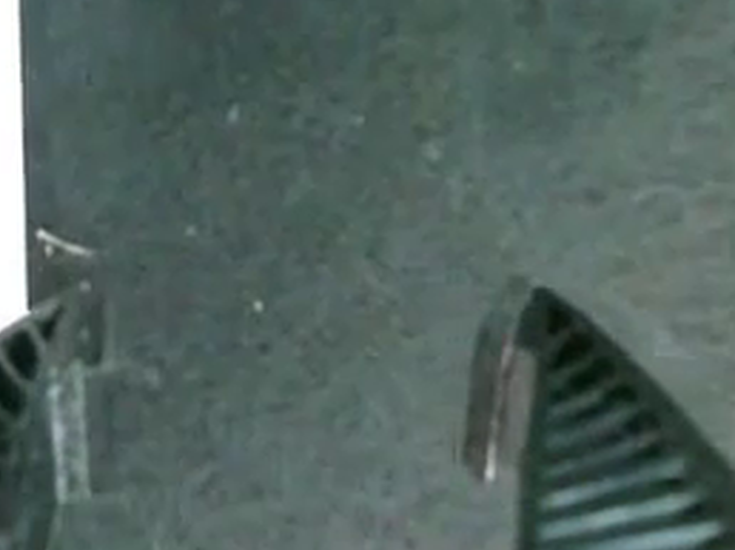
Estimate the distance from the camera to the spot at [673, 528]. I need it in centimeters.
Answer:
10.1
Which lies at the greater depth: the spot at [491, 272] or the spot at [528, 374]?
Answer:
spot at [491, 272]
Estimate the distance from the camera to the spot at [160, 474]. I need it in centimeters.
Answer:
17.5
how far the spot at [673, 528] from the spot at [340, 121]
I need it in centimeters.
Answer:
7.5
How far are the spot at [491, 272] and the spot at [160, 474] from each other (centimeters)?
Answer:
5.1
The spot at [340, 121]: less than 40 cm from camera?
Answer:
yes
